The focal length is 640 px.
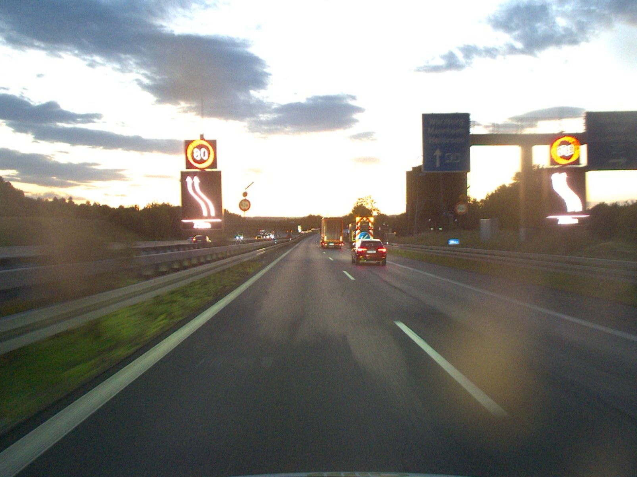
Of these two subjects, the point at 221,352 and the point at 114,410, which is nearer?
the point at 114,410

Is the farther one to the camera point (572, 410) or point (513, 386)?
point (513, 386)

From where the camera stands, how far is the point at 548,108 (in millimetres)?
27684

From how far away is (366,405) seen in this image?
19.6ft

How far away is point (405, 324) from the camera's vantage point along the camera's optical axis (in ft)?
37.9

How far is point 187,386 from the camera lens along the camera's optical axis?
21.7 feet

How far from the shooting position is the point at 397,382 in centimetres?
695

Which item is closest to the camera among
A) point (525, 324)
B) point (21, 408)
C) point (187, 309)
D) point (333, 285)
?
point (21, 408)

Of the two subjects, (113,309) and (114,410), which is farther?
(113,309)

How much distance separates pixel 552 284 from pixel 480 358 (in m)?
14.2

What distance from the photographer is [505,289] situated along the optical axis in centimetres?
1959

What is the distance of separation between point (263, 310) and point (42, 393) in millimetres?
7703

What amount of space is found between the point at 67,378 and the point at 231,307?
7.43 meters

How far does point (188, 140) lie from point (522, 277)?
14803mm

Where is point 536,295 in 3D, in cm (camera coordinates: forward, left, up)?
(1782, -607, -150)

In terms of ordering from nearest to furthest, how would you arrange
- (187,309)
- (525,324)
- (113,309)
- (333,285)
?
(113,309)
(525,324)
(187,309)
(333,285)

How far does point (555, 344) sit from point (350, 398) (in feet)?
15.4

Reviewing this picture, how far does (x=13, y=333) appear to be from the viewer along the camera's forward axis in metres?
6.29

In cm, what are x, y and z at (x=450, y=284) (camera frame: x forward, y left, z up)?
(2167, -446, -149)

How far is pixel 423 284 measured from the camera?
861 inches

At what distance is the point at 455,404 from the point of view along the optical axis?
19.7 feet

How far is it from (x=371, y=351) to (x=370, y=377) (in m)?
1.78

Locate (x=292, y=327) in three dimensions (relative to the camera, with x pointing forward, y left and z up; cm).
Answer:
(1111, 45, -147)
